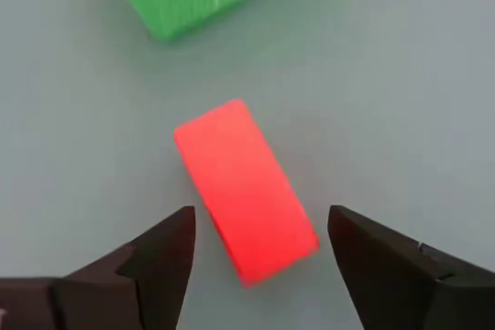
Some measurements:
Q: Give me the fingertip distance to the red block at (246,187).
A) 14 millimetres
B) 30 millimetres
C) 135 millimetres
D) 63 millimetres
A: A)
